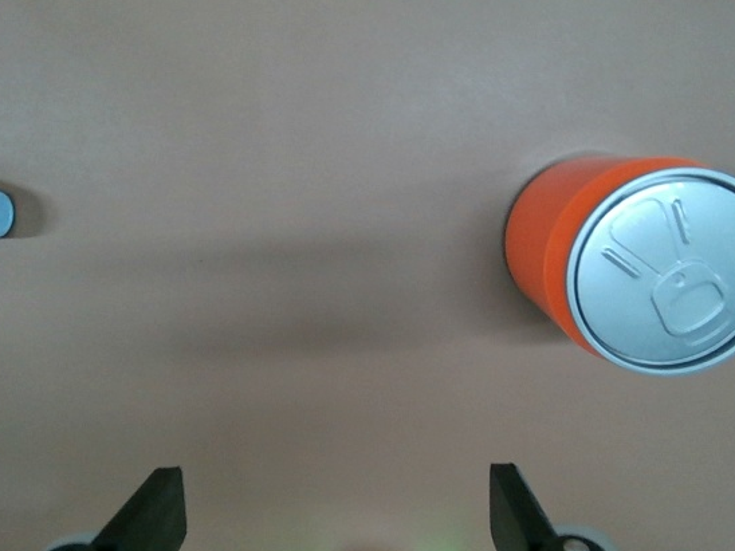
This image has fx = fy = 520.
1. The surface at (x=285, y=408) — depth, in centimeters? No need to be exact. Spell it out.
Sixty-seven centimetres
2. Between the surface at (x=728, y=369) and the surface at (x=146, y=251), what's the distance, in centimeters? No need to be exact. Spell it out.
Seventy-two centimetres
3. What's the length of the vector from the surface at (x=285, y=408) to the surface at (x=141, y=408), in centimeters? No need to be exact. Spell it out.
Nineteen centimetres
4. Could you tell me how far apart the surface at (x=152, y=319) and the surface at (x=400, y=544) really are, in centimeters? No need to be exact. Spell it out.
Forty-five centimetres
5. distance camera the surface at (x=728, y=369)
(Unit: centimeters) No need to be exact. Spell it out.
Sixty-two centimetres
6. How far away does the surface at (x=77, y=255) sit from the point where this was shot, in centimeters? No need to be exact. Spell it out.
Sixty-four centimetres
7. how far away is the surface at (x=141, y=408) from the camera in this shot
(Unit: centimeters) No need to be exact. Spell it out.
Sixty-eight centimetres
